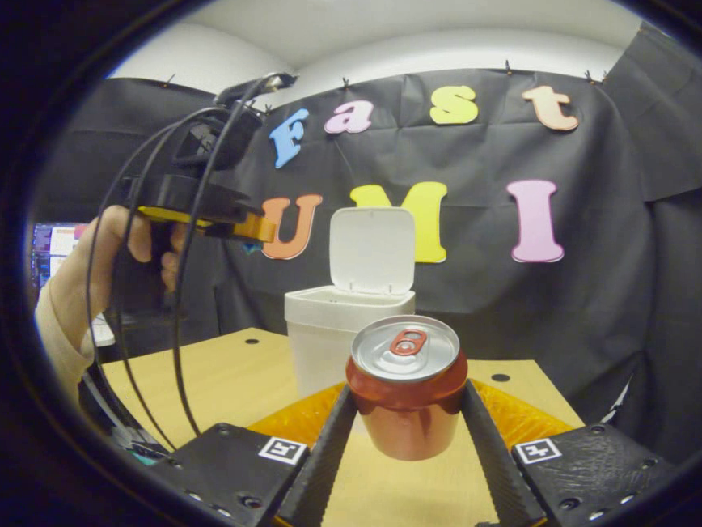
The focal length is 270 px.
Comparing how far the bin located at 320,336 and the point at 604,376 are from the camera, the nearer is the bin located at 320,336.
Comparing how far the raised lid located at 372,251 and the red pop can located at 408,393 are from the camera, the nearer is the red pop can.
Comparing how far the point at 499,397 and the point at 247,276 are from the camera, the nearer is the point at 499,397.
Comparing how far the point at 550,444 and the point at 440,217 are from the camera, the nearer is the point at 550,444.
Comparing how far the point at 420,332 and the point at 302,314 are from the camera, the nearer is the point at 420,332.
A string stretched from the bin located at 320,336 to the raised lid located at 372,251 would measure 24.8 cm.
